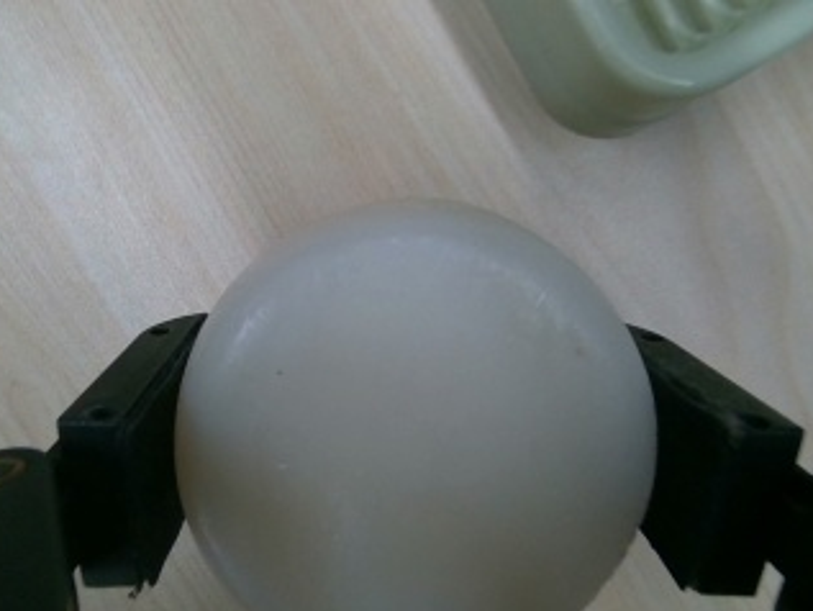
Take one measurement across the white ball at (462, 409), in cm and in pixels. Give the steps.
Physical size ≈ 6.3 cm
Endpoints: (180, 409), (652, 409)
Size in the image = 652 − 180 = 472 px
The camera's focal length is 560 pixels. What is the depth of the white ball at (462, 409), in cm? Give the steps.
Distance from the camera = focal length × physical size ÷ size in the image = 560 × 6.3 ÷ 472 = 7.5 cm
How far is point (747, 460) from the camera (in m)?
0.065
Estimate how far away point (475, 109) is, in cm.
13.8
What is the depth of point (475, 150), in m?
0.140
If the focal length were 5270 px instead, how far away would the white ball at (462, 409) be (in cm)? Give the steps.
Distance from the camera = focal length × physical size ÷ size in the image = 5270 × 6.3 ÷ 472 = 70.3 cm
